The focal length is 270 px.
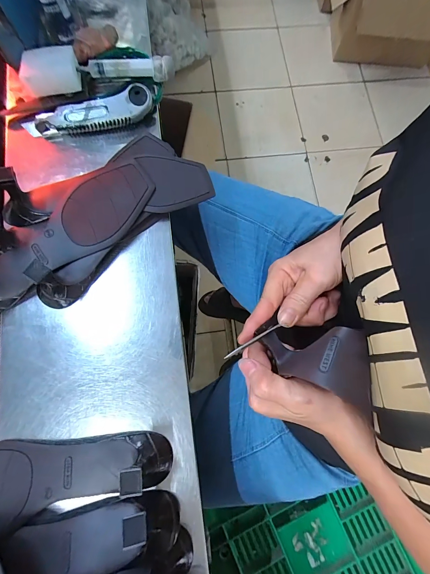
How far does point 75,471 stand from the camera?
0.257 m

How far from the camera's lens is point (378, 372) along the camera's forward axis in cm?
17.6

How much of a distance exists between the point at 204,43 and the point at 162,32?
0.885 ft

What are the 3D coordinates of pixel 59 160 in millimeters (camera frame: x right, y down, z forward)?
(-202, -164, 346)

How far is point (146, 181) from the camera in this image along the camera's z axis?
327 mm

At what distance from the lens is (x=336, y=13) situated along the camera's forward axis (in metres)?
1.261

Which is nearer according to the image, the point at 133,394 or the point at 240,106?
the point at 133,394

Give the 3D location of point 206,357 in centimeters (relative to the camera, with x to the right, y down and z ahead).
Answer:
(-3.5, 29.1, 110.9)

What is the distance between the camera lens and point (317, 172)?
1.333 m

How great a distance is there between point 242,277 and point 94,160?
268 mm

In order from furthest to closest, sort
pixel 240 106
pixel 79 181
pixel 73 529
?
pixel 240 106 > pixel 79 181 > pixel 73 529

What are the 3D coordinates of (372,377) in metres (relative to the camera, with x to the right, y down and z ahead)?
(0.108, 0.062, 0.183)

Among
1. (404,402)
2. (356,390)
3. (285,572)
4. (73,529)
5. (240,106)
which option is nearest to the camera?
(404,402)

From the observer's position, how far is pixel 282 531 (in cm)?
46.5

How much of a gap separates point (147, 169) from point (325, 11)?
1.917 m

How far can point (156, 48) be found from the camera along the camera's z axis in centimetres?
130.6

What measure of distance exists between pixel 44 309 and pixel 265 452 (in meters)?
0.334

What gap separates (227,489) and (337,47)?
1.872 meters

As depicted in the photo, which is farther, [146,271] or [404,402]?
[146,271]

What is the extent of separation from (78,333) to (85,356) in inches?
1.04

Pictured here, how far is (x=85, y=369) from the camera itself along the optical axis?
0.946 feet

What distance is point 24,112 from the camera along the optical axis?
35.4cm

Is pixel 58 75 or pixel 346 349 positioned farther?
pixel 58 75
